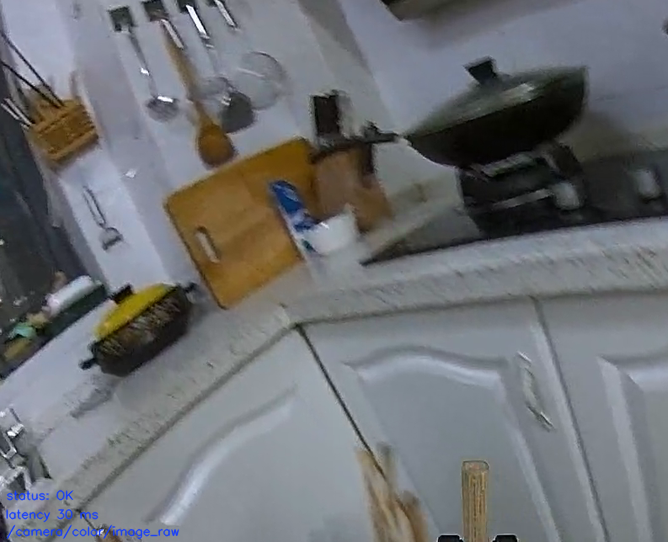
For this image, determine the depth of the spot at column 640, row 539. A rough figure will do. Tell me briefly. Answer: The depth is 22 inches.
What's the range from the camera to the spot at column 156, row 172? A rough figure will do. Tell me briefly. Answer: It's 45 inches away.
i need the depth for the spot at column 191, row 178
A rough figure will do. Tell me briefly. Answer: Looks like 44 inches.
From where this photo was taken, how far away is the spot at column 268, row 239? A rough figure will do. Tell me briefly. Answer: 46 inches, roughly.
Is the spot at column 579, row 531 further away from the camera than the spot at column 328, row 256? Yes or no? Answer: no
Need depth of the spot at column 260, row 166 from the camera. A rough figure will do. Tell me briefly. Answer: 47 inches or so.
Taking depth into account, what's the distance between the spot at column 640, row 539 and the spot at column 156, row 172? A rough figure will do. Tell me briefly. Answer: approx 46 inches
